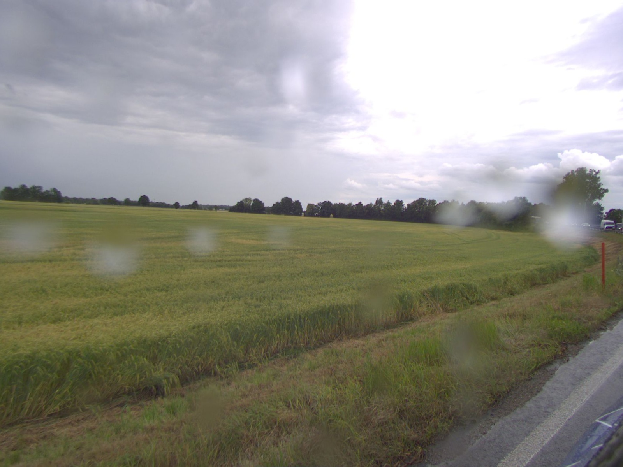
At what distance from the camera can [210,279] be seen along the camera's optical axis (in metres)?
12.0

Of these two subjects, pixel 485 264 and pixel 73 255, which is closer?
pixel 73 255

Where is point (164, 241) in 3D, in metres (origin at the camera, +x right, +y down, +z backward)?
(-10.55, 0.53, -27.45)

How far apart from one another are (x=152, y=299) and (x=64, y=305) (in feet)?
5.99

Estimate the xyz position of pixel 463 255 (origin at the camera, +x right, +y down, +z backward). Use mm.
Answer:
(10234, 1429, -26422)

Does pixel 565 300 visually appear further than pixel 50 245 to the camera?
No

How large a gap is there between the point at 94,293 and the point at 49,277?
3.21 metres

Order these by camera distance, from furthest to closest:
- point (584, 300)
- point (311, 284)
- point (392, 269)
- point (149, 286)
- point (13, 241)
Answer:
1. point (13, 241)
2. point (392, 269)
3. point (311, 284)
4. point (149, 286)
5. point (584, 300)

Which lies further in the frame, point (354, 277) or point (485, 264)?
point (485, 264)

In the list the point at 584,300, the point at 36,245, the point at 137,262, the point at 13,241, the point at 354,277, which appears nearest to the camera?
the point at 584,300

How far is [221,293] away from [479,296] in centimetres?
805

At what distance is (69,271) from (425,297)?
37.7 ft

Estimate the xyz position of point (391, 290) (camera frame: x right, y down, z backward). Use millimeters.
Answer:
(2101, 1454, -10269)

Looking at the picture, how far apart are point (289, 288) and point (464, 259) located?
17.4 meters

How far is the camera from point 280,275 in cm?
1399

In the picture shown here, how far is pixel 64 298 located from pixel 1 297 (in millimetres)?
1396

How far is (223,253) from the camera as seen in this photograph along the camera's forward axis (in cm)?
2020

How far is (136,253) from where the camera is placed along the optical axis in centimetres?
1829

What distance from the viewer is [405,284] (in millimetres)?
12428

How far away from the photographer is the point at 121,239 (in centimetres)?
2651

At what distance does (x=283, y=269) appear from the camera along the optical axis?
1535 cm

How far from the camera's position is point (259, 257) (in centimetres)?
1953

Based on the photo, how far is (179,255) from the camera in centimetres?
1865
